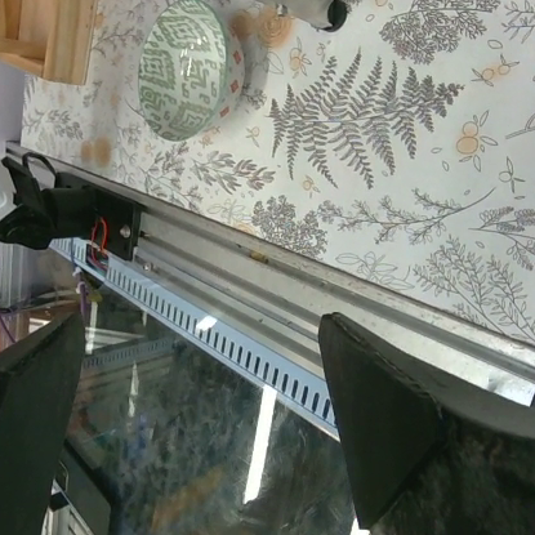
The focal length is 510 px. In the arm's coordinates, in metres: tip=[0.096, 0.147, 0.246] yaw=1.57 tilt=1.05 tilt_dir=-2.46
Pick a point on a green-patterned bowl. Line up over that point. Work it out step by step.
Green-patterned bowl: at (192, 67)
Going straight down, the gripper lands at: (497, 230)
Gap right in the image ~ -0.271 m
Gap up in the image ~ 0.133 m
Image right, in the arm's axes = (cos(yaw), sin(yaw)) = (cos(1.57), sin(1.57)) = (0.001, 1.000)
Image up, in the arm's axes = (-sin(yaw), cos(yaw)) = (-1.000, 0.001)
Move = gap right * image right + gap up * image up = -0.271 * (0.001, 1.000) + 0.133 * (-1.000, 0.001) = (-0.133, -0.271) m
Target = tip + move = (0.096, 0.147) + (-0.133, -0.271) = (-0.037, -0.124) m
Distance to move = sqrt((-0.133)**2 + (-0.271)**2) = 0.302 m
Already lined up (within 0.02 m)? 0.302 >= 0.02, so no
